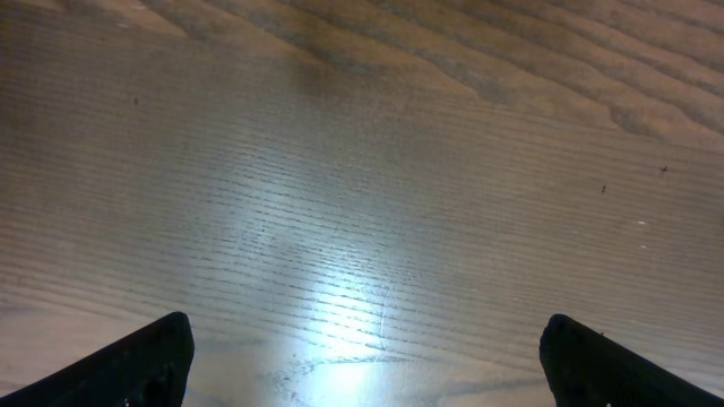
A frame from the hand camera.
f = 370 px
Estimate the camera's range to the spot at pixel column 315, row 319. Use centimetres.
25.1 cm from the camera.
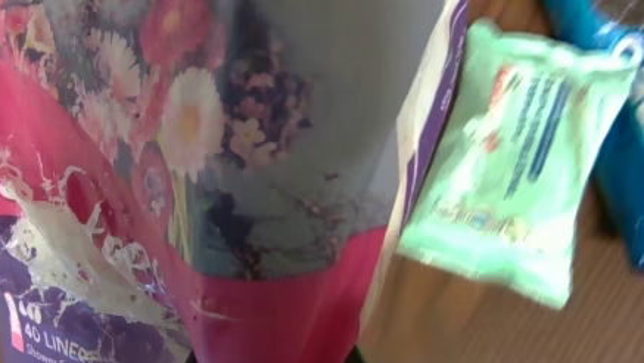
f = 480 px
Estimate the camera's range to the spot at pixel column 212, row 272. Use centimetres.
6.4 cm from the camera.
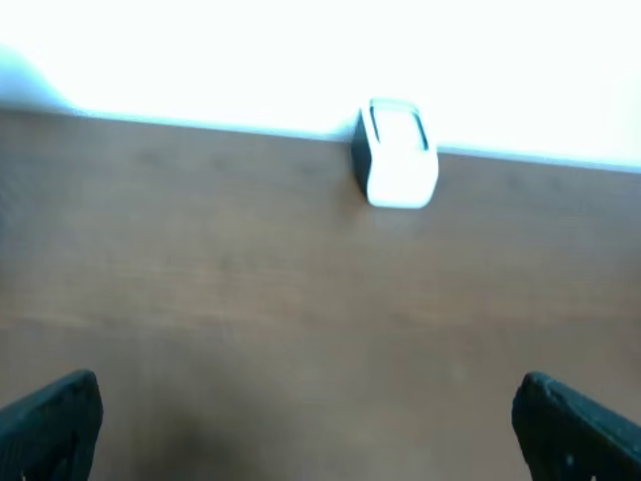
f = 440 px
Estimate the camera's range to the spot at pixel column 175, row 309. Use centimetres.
36.1 cm from the camera.
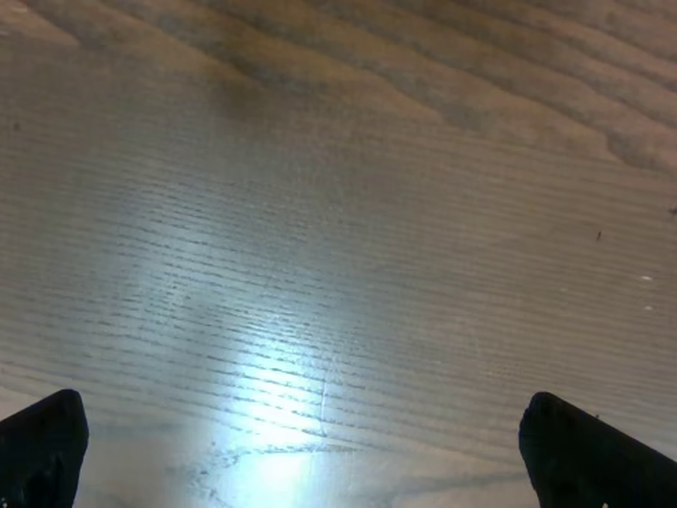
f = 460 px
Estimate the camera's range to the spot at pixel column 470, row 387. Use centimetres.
26.5 cm from the camera.
